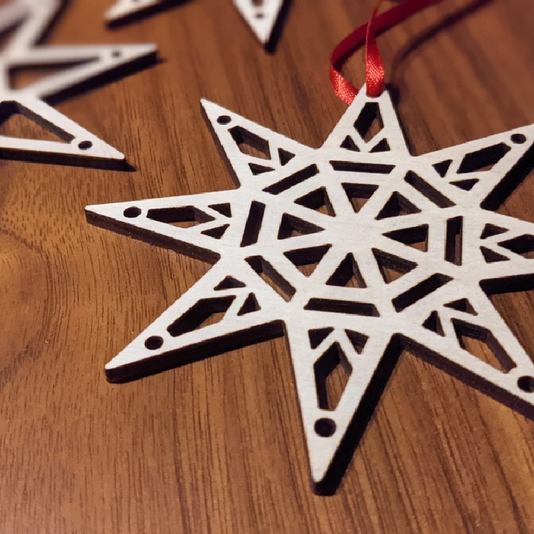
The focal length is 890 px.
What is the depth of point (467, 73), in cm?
17.6
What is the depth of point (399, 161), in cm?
15.3
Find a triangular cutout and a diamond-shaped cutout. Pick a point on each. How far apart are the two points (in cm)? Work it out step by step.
Triangular cutout: at (40, 73), depth ≈ 18.2 cm
Diamond-shaped cutout: at (201, 315), depth ≈ 14.0 cm
Difference across the image ≈ 6.0 cm
Depth difference = 18.2 − 14.0 = 4.2 cm
Total distance = √(difference across the image² + depth difference²) = √(6.0² + 4.2²) = 7.3 cm
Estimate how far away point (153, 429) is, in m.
0.13
